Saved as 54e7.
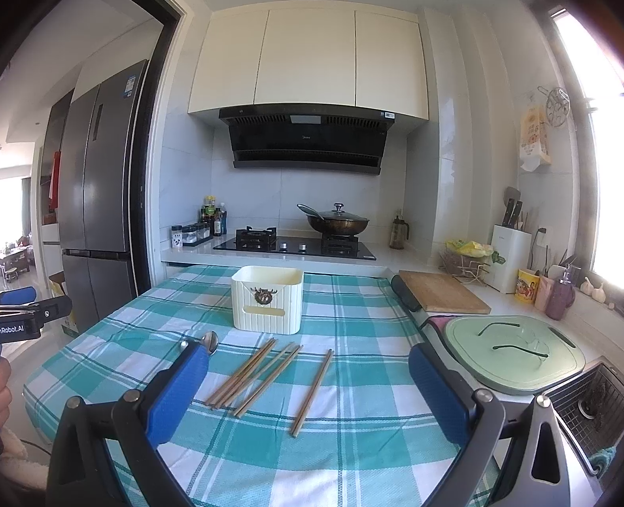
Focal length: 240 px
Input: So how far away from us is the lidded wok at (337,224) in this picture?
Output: 1.105 m.
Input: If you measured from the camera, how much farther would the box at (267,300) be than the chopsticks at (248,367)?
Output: 0.113 m.
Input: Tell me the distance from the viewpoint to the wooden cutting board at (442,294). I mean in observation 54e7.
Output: 0.614 m.
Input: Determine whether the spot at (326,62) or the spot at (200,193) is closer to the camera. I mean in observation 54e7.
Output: The spot at (326,62).
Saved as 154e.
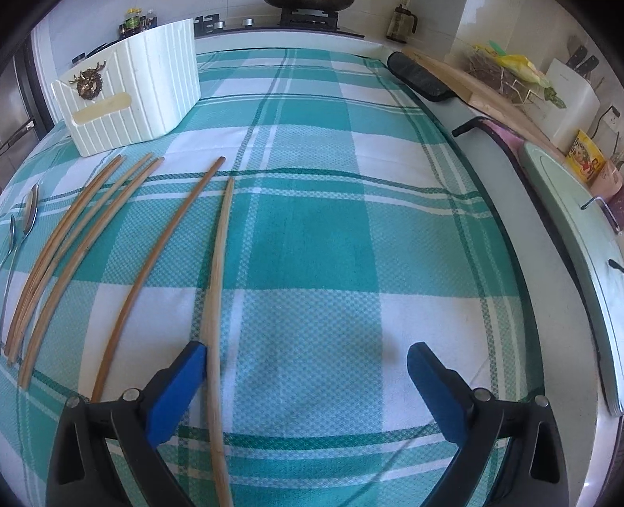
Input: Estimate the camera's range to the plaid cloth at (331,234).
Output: 0.147 m.
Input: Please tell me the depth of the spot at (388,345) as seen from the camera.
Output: 0.114 m.
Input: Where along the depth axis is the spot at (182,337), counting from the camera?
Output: 0.106 m.
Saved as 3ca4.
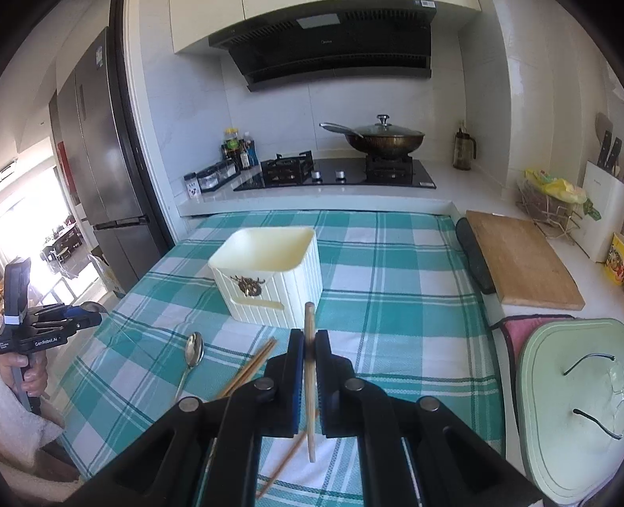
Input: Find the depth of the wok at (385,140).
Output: 0.737 m.
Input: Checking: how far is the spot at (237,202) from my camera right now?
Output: 0.823 m.
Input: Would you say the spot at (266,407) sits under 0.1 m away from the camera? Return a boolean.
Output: True
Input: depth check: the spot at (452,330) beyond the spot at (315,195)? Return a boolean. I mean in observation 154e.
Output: False
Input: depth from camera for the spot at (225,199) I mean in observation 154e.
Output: 0.155 m.
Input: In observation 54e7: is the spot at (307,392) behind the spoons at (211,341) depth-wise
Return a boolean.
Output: False
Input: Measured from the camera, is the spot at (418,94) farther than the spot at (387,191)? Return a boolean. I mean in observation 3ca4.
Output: True
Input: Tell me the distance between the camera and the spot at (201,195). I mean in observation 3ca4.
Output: 0.949 m.
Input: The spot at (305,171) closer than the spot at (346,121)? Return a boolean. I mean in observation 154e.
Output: True
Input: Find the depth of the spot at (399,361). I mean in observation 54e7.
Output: 0.443 m.
